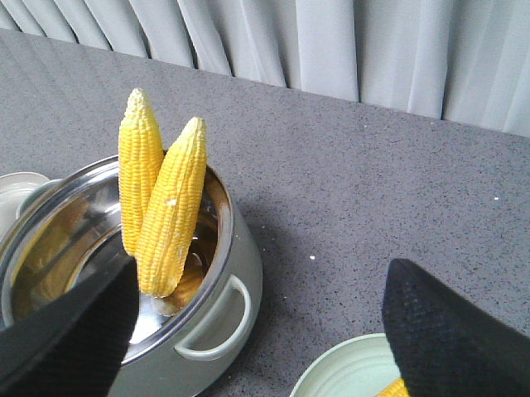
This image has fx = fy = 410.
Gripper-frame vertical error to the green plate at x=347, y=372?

22.6 centimetres down.

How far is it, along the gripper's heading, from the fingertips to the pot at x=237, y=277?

19.9 centimetres.

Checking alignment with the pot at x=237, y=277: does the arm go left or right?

Left.

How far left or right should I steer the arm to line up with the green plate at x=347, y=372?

7.7 centimetres to the right.

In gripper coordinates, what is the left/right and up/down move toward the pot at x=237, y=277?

2.2 centimetres to the left, then 13.0 centimetres down.

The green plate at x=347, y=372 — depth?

37.9 centimetres.

